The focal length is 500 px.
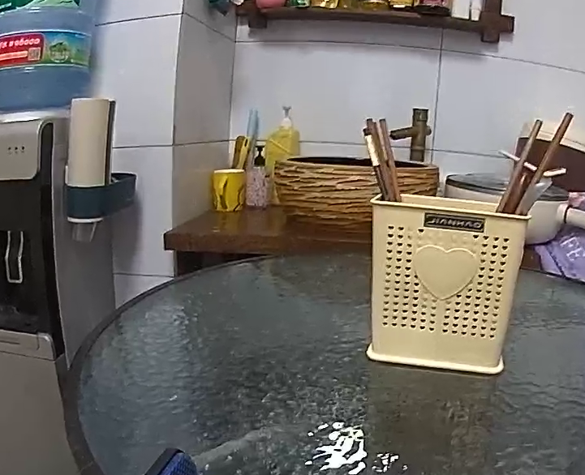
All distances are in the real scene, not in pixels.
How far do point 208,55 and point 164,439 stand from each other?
1071mm

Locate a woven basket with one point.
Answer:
(351, 187)

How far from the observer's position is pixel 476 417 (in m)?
0.367

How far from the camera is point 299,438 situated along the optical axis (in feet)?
1.143

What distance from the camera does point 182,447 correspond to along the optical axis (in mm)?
335

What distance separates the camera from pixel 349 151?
1417 mm

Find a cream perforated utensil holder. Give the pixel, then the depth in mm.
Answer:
(442, 284), 433 mm

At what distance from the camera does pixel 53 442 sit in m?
0.962

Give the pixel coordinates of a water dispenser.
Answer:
[10,280]

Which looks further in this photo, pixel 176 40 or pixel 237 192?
pixel 237 192

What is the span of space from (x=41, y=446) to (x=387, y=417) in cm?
95.1

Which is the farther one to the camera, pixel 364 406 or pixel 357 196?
pixel 357 196

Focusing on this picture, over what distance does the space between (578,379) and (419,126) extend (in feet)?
3.173

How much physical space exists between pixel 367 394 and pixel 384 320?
8.0 cm

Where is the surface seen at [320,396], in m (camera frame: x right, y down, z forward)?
(0.022, 0.134, 0.408)

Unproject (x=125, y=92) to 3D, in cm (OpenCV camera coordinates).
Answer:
(-39.4, -33.8, 107.4)

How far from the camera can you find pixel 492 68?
1.296 metres

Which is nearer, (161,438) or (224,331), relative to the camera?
(161,438)

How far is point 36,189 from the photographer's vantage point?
0.848m

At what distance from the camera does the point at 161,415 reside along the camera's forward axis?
1.232 feet
